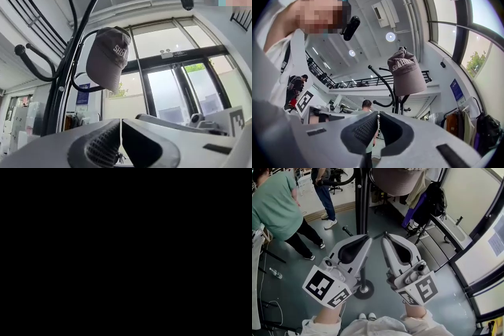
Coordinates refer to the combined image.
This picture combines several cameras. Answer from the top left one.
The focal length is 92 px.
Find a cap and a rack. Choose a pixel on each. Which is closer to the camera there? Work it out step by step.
Cap: at (108, 57), depth ≈ 24.9 cm
Rack: at (60, 93), depth ≈ 19.1 cm
Comparison: 19.1 < 24.9
Answer: rack
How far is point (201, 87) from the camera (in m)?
1.494
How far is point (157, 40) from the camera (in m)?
2.539
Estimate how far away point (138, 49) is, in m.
2.498
